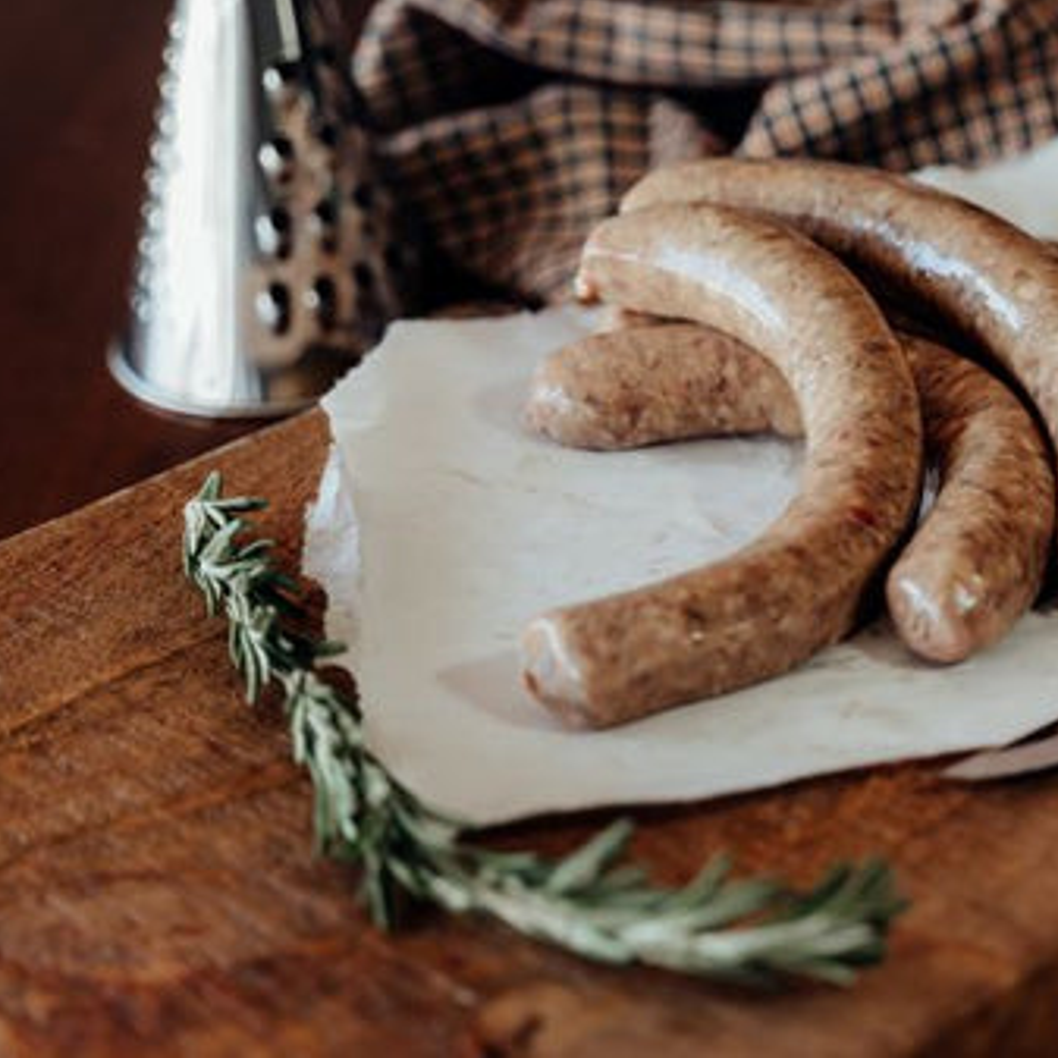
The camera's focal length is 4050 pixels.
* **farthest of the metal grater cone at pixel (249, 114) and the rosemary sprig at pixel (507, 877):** The metal grater cone.
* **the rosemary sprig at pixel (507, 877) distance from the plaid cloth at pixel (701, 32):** 41.3 cm.
